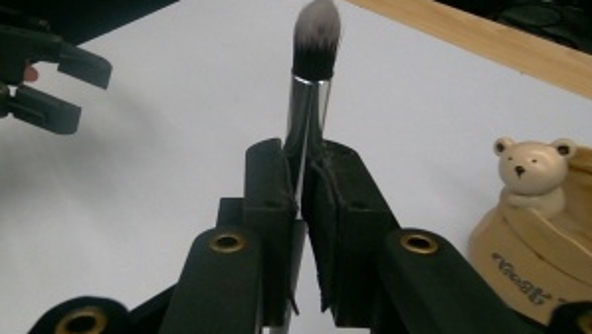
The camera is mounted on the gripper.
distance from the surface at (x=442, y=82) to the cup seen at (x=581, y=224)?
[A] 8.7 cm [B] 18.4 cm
[B] 18.4 cm
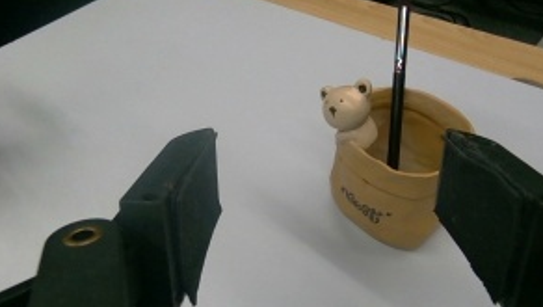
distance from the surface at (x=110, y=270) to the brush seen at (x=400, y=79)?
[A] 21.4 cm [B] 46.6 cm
[A] 21.4 cm
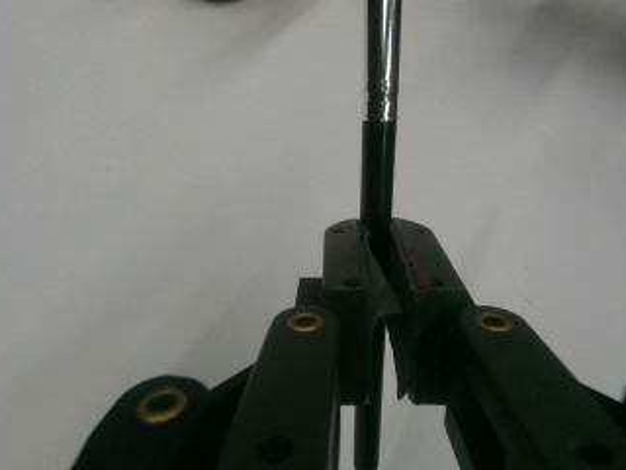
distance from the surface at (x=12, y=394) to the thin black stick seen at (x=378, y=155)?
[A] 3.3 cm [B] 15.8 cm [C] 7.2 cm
[B] 15.8 cm
